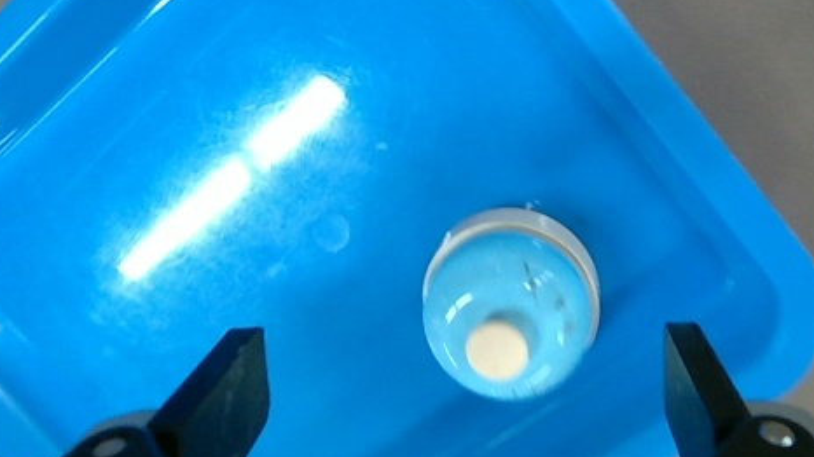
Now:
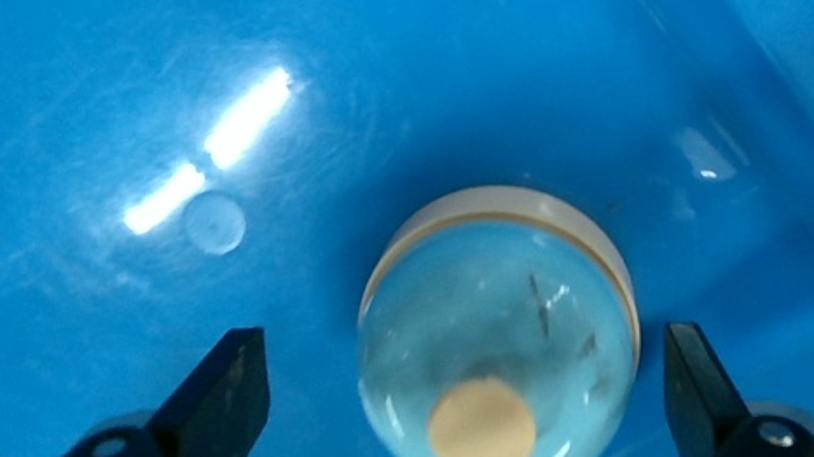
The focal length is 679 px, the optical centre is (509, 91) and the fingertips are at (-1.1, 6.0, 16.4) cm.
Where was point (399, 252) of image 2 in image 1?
[448, 249]
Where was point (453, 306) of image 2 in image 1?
[479, 281]
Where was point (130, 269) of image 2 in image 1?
[276, 262]
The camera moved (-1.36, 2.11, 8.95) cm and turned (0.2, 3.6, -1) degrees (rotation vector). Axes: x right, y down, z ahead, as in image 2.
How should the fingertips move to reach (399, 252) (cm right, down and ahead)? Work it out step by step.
Same point in image 1: (448, 249)
Lens distortion: small
Without the rotation = (448, 249) rotated by (-0.2, -3.6, 1) degrees = (402, 251)
Shift in x = 402 - 399 = 3 px, too small to triangulate
Depth by eye: about 14.5 cm
Right of the camera = (x - centre x) * depth / focal length = (399 - 509) * 14.5 / 679 = -2.3 cm
Down from the camera = (y - centre y) * depth / focal length = (252 - 91) * 14.5 / 679 = 3.4 cm
Offset = (right, down, depth) - fingertips = (-2.3, 3.4, 14.5) - (-1.1, 6.0, 16.4) = (-1.2, -2.6, -1.9) cm
If I closed now, would that point be between the fingertips? no
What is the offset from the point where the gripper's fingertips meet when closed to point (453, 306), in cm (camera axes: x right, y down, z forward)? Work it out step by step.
Same point in image 1: (479, 281)
Lens distortion: small
Without the rotation = (479, 281) rotated by (-0.2, -3.6, 1) degrees = (433, 284)
Shift in y = 284 - 306 = -22 px
Pixels from centre = 284 - 91 = 193 px
Depth = (focal length * move down - pixels from centre * move ahead) / shift = (679 * 2.11 - 193 * 8.95) / (-22) = (1432.69 - 1727.35) / (-22) = -294.66 / (-22) = 13.4 cm
Right of the camera = (x - centre x) * depth / focal length = (453 - 509) * 13.4 / 679 = -1.1 cm
Down from the camera = (y - centre y) * depth / focal length = (306 - 91) * 13.4 / 679 = 4.2 cm
Offset = (right, down, depth) - fingertips = (-1.1, 4.2, 13.4) - (-1.1, 6.0, 16.4) = (0.0, -1.8, -3.0) cm
If I closed now, would that point be between the fingertips? no
